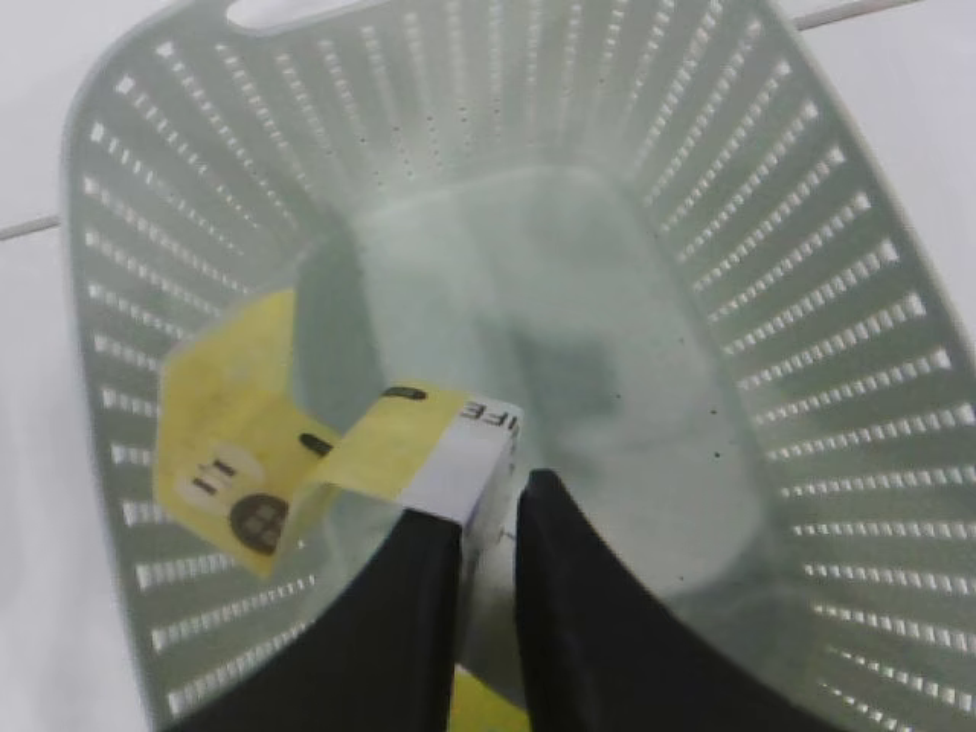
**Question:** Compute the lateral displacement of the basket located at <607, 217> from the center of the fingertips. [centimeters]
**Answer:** My estimate is 4.3 centimeters to the right.

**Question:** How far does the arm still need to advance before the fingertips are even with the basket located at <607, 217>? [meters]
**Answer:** 0.135 meters more.

